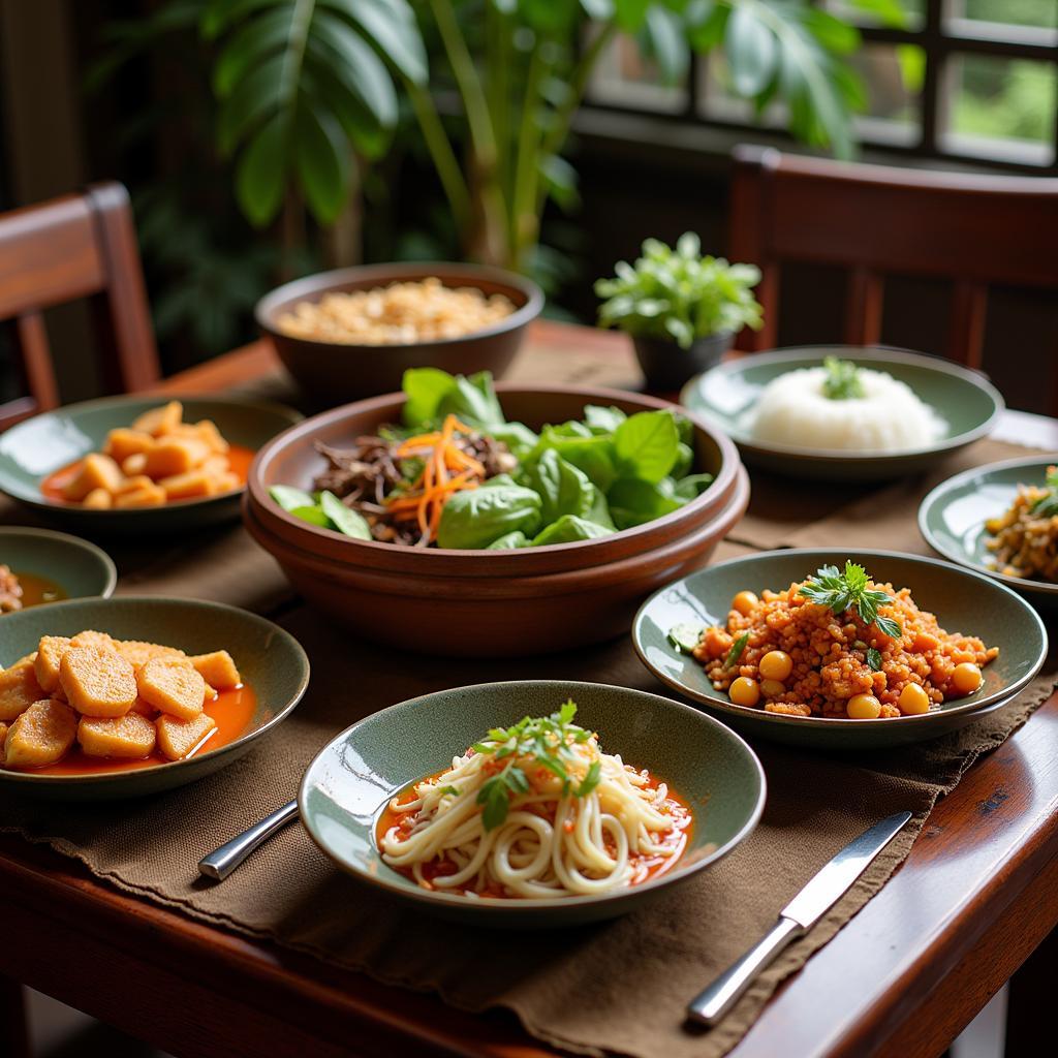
From the image, estimate how long the large brown ceramic bowl near <489, 580> really is. Answer: approx. 10.2 inches
Kindly provide the distance between the white noodles near <535, 831> and the green ceramic plate near <486, 706>. Answer: approx. 5.1 inches
So how long's the white noodles? Answer: approx. 5.6 inches
Which has the larger depth value, the green ceramic plate near <486, 706> or the bowl of crushed peanuts near <396, 323>? Answer: the bowl of crushed peanuts
Estimate how far from the lens the silver knife is. Answer: approx. 38.8 inches
depth from camera for the large brown ceramic bowl near <489, 580> Answer: approx. 46.6 inches
